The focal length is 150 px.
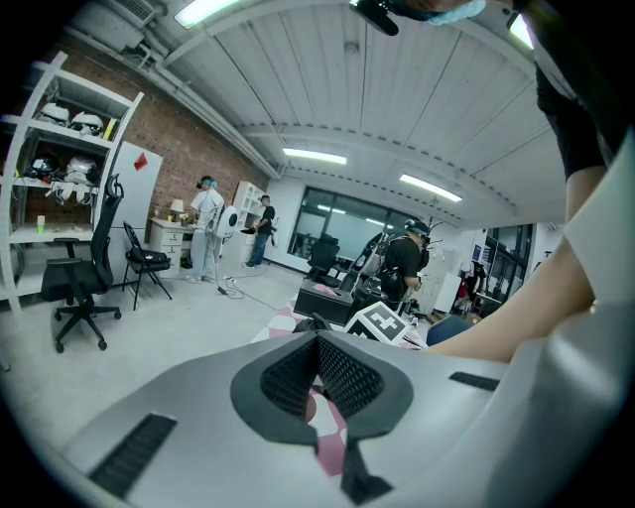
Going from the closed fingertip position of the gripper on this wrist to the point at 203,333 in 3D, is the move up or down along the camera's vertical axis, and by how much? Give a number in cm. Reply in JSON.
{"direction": "down", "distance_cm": 68.3}

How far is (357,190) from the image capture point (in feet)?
12.83

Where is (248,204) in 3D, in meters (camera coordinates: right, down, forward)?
(-1.675, -1.211, 3.346)

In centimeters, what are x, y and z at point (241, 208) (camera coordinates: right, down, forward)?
(-174.3, -105.4, 314.2)

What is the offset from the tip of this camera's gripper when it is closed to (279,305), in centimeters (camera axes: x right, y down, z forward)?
(-58.7, 71.0, 205.2)

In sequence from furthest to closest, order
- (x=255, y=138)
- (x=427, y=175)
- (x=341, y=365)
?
(x=255, y=138) > (x=427, y=175) > (x=341, y=365)

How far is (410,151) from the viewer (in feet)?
6.14

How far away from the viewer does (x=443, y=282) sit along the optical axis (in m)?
3.19

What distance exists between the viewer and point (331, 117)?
179.7cm

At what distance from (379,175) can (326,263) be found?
236.2 cm

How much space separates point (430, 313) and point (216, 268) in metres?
5.08

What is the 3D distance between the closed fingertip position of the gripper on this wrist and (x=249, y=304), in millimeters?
2100

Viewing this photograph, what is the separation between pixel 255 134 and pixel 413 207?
13.767 feet

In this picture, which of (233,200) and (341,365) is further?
(233,200)

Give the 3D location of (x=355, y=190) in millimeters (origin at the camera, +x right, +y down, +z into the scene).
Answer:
(1061, -1784, 3930)

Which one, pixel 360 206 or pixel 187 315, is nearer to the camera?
pixel 187 315

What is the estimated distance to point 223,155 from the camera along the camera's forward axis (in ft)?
8.01

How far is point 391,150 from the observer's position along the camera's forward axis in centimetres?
192.3

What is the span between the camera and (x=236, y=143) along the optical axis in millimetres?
2457

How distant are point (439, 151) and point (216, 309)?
3.75 metres

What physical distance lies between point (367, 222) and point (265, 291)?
10.574 ft

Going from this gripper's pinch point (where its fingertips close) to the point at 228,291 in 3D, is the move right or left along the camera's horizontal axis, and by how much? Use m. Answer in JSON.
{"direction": "left", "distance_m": 1.318}

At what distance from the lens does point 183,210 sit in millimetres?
2045

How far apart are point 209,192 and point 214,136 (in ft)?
4.83

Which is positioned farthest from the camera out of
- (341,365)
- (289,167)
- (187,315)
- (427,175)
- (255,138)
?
(289,167)

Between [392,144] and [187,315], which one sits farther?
[392,144]

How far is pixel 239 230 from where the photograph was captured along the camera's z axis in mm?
3208
